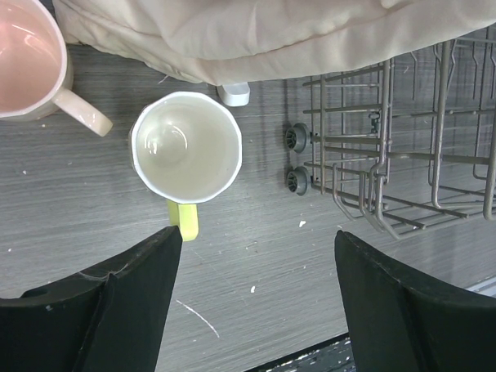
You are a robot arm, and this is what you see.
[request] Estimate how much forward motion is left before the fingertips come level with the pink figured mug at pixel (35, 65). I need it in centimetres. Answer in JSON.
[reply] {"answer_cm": 17.9}
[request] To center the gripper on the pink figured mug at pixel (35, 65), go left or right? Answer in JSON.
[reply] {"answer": "left"}
